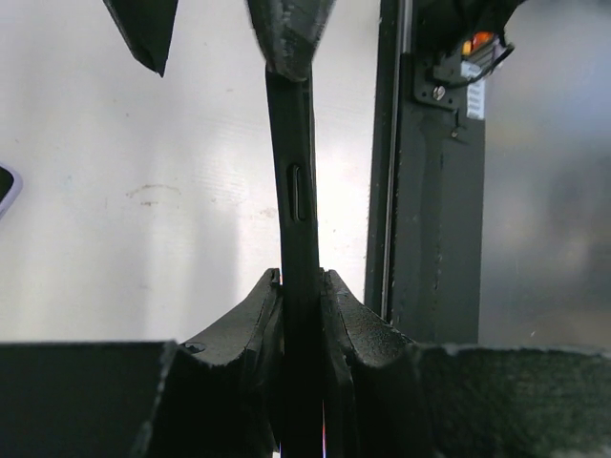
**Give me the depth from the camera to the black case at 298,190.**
11.9 centimeters

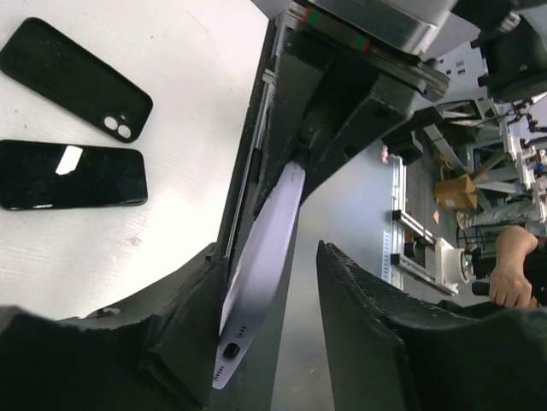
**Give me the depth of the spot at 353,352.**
8.6 centimeters

